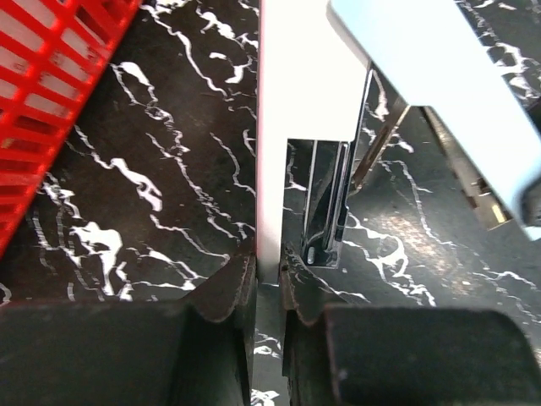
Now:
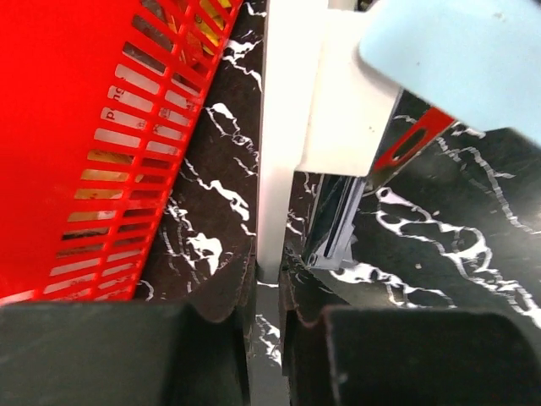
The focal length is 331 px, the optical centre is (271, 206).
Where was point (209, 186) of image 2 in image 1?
[108, 164]
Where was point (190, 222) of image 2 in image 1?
[77, 207]
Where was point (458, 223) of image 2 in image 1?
[383, 231]
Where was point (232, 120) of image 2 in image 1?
[148, 87]
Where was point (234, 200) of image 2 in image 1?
[143, 185]
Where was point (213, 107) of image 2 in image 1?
[122, 66]
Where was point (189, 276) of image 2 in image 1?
[72, 275]
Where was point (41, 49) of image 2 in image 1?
out of view
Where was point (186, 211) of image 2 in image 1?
[72, 193]
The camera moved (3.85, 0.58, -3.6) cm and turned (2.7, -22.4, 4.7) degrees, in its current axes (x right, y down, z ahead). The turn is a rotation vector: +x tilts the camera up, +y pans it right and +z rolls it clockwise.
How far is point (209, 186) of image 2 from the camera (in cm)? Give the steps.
Same point in image 1: (108, 164)
Lens distortion: small
Corrected for the turn = (108, 164) rotated by (-2.7, 22.4, -4.7) degrees = (247, 190)
Shift in x = 247 - 209 = 38 px
Pixels from centre = 247 - 271 = -24 px
Depth = (focal length * move right - pixels from centre * move ahead) / shift = (331 * 3.85 - (-24) * (-3.6)) / 38 = (1274.35 - 86.4) / 38 = 1187.95 / 38 = 31.3 cm
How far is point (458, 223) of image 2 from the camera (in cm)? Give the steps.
Same point in image 1: (383, 231)
Lens distortion: small
Corrected for the turn = (383, 231) rotated by (-2.7, 22.4, -4.7) degrees = (564, 237)
Shift in x = 564 - 458 = 106 px
Pixels from centre = 564 - 271 = 293 px
Depth = (focal length * move right - pixels from centre * move ahead) / shift = (331 * 3.85 - 293 * (-3.6)) / 106 = (1274.35 - (-1054.8)) / 106 = 2329.15 / 106 = 22.0 cm
